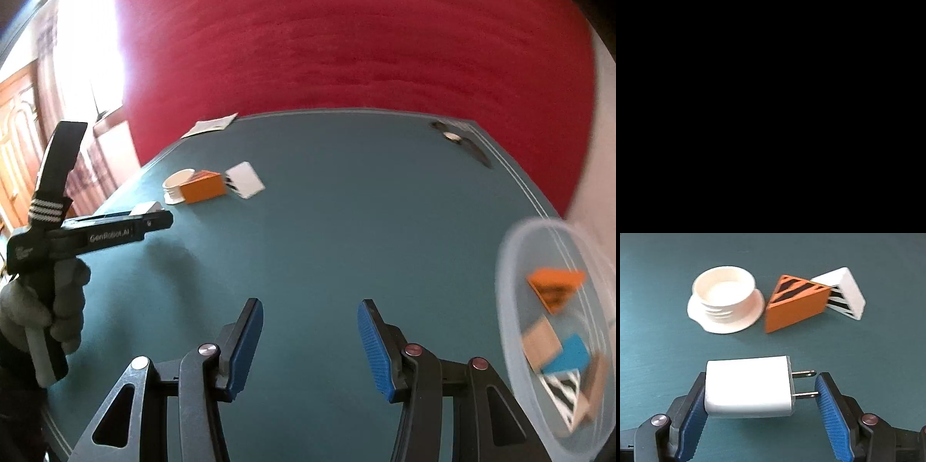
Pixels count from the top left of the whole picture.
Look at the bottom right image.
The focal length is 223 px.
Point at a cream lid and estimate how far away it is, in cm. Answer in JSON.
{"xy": [726, 300], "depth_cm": 17.4}
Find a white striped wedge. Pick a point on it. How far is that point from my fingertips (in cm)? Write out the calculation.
Where the fingertips would meet: at (766, 376), depth ≈ 13.1 cm
White striped wedge: at (844, 293), depth ≈ 17.5 cm
Ahead = object depth − fingertip depth = 17.5 − 13.1 = 4.4 cm
Right of the fingertips ≈ 6.5 cm
Down from the fingertips ≈ -5.6 cm
Straight-line distance = √(ahead² + right² + down²) = √(4.4² + 6.5² + (-5.6)²) = 9.6 cm
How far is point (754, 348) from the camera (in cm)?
16.3
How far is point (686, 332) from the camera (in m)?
0.17
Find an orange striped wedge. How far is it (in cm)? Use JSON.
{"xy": [796, 307], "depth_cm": 16.5}
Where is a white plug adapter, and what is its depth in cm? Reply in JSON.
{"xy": [749, 391], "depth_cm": 10.0}
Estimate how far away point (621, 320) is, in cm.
17.3
